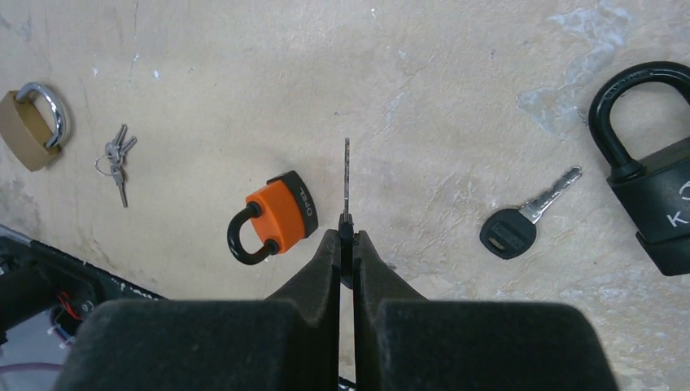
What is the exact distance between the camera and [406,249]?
0.233m

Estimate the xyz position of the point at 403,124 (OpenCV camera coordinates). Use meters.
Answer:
(0.030, -0.044, 0.204)

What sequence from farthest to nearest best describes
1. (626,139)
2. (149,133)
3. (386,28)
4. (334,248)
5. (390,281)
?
(149,133) → (386,28) → (626,139) → (334,248) → (390,281)

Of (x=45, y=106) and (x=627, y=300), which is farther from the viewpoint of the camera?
(x=45, y=106)

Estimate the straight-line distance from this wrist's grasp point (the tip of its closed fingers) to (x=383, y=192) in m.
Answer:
0.081

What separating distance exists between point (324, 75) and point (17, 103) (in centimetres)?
32.5

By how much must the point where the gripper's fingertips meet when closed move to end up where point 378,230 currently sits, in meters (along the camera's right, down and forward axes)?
(0.020, 0.004, 0.087)

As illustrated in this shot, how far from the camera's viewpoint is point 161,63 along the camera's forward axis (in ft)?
0.853

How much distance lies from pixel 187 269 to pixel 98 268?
159 millimetres

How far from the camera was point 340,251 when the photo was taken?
118 mm

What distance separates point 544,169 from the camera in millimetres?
183

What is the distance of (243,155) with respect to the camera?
26.0 cm

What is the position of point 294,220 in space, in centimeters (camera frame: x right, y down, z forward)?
(-3.6, 1.2, 22.8)

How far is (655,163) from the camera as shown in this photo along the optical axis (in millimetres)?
150

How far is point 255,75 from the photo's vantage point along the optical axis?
0.232 meters

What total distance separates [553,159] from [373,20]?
0.393 ft

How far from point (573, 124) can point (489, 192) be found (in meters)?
0.053

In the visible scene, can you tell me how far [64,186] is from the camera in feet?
1.230

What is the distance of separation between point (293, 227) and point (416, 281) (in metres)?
0.090

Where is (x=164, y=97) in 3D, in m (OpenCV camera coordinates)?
(-0.144, -0.080, 0.271)

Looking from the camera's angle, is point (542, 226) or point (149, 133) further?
point (149, 133)

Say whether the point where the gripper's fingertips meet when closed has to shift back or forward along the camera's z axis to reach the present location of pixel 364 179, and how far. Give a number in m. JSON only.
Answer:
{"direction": "forward", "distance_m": 0.078}

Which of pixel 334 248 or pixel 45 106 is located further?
pixel 45 106

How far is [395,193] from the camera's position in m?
0.222

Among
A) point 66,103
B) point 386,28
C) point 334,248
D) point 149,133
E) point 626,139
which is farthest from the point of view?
point 66,103

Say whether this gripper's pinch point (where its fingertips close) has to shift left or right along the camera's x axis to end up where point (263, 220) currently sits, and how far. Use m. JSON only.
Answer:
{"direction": "left", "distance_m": 0.053}

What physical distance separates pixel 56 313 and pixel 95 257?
6.48 inches
